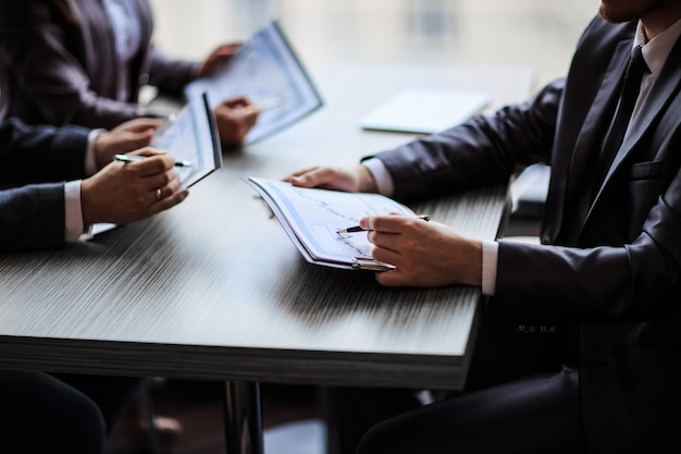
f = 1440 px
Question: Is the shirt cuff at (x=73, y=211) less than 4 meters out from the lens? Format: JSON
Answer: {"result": true}

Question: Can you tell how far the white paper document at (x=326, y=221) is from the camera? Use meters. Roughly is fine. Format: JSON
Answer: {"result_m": 2.12}

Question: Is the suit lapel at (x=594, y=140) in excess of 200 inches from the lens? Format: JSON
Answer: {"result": false}

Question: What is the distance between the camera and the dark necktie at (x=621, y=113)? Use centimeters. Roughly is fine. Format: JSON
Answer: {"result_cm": 218}

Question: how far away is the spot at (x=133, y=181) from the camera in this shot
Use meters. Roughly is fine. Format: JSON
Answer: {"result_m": 2.20}

